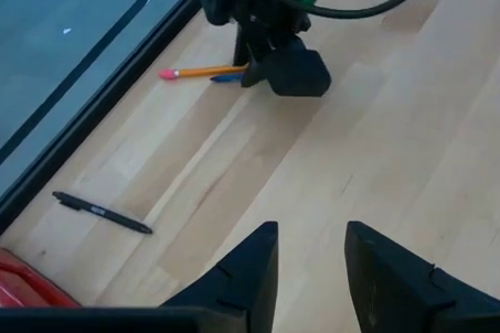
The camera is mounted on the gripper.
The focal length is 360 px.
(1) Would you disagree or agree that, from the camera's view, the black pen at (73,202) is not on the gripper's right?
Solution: Agree.
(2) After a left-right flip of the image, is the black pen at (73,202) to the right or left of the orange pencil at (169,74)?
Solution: Right.
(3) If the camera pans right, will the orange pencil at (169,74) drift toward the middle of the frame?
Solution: No.
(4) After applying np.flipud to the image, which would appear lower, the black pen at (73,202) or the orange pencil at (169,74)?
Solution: The orange pencil.
